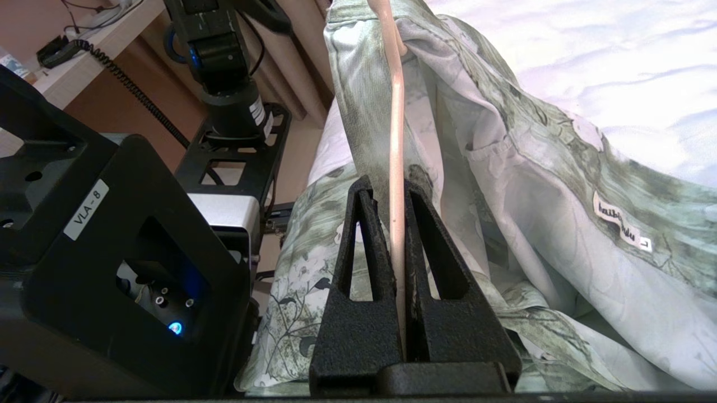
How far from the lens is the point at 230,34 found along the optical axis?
0.48 meters

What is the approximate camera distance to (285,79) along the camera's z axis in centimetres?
168.2

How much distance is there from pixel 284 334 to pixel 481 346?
0.31m

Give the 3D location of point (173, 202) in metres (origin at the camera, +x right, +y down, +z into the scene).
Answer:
(-0.172, -0.001, 0.334)

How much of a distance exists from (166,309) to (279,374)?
0.654 ft

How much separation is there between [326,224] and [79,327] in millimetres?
250

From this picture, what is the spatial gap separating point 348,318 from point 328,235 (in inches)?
13.48

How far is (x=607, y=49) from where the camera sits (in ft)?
1.36

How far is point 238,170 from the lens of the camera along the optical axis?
0.60m

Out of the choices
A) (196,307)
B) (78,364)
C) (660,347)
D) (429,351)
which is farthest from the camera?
(196,307)

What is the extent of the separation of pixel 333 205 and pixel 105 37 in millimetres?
1219

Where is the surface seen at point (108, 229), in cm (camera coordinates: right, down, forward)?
(-17.7, 1.8, 25.4)

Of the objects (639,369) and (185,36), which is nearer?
(639,369)

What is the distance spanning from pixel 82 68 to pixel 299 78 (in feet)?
2.72

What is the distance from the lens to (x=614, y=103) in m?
0.36

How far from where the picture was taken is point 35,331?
0.22m

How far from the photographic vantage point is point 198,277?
0.39 m

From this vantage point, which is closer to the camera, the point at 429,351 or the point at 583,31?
the point at 429,351

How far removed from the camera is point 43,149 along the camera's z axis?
238mm

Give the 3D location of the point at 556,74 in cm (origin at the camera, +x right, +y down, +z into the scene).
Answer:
(23.3, -15.3, 42.4)

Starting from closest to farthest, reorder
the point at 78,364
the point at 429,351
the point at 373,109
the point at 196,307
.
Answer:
the point at 429,351, the point at 373,109, the point at 78,364, the point at 196,307

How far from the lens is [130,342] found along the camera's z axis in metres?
0.29

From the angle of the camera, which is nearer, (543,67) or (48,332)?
(48,332)
